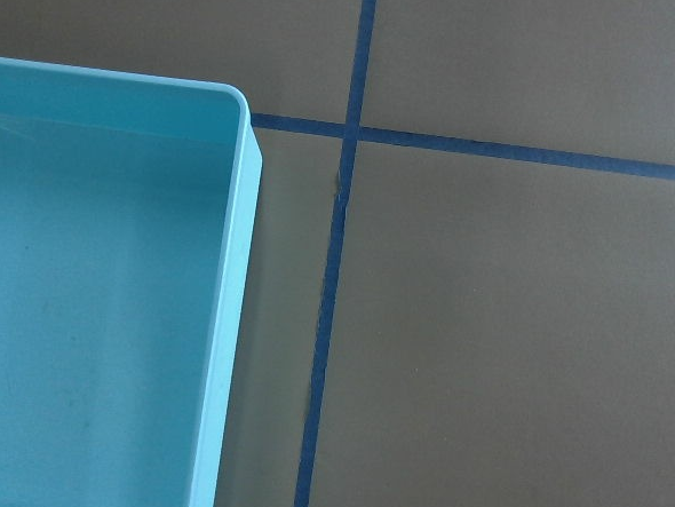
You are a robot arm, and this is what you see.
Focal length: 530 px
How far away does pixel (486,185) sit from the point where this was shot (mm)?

379 mm.

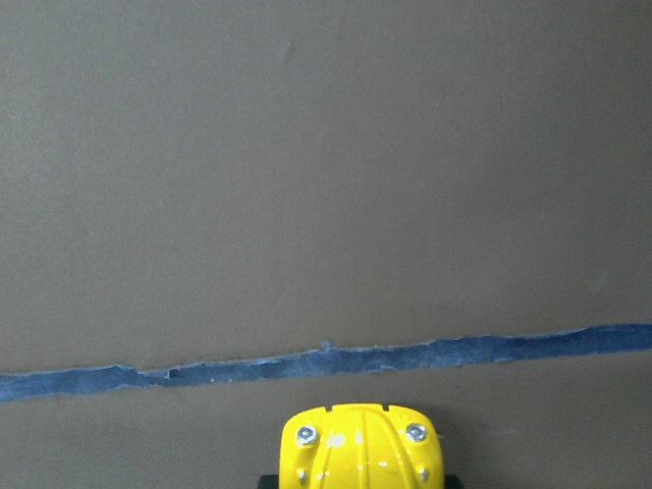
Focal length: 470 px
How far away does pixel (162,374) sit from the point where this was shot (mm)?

165 mm.

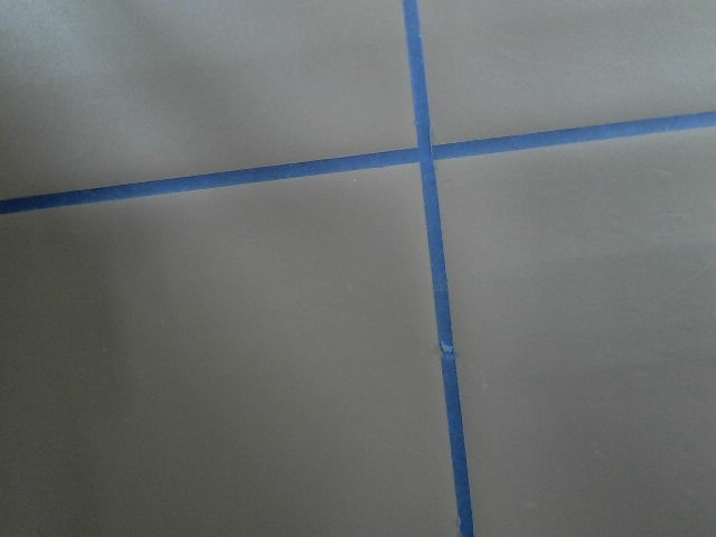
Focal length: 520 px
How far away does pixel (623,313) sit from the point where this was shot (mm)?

349 mm.

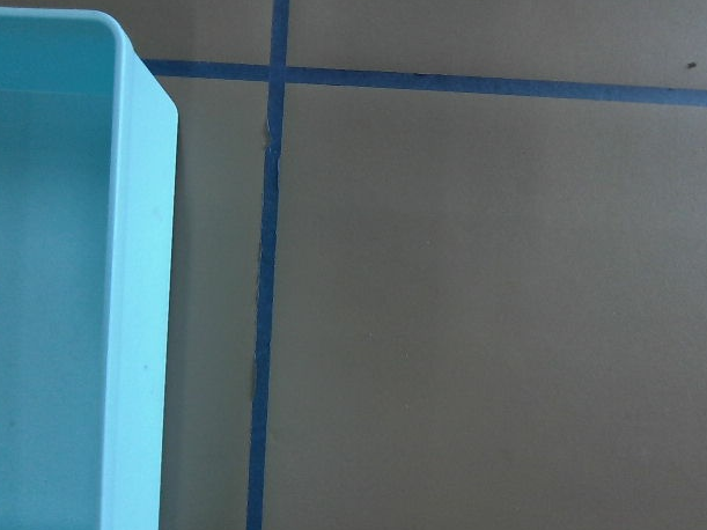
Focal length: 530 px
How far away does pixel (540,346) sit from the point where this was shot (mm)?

346 mm.

